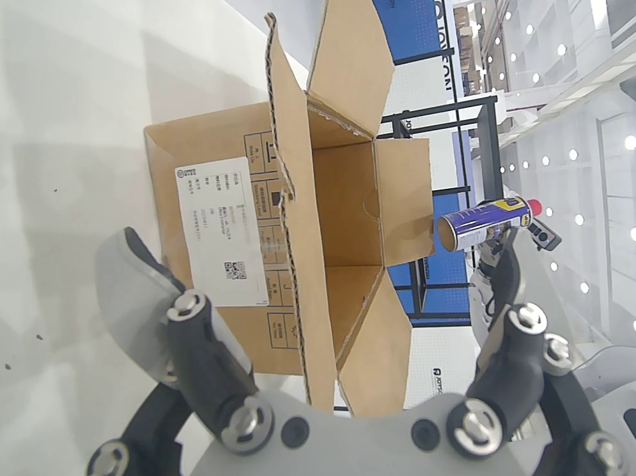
Please estimate the real-world length of the white label near (215, 194), taking its longest visible dimension. Give it in cm.
12.8
What's the 3D distance the box near (286, 213) to the white label near (215, 194), in cm?
17.7
camera to the box distance pls
Give it in cm.
11.7
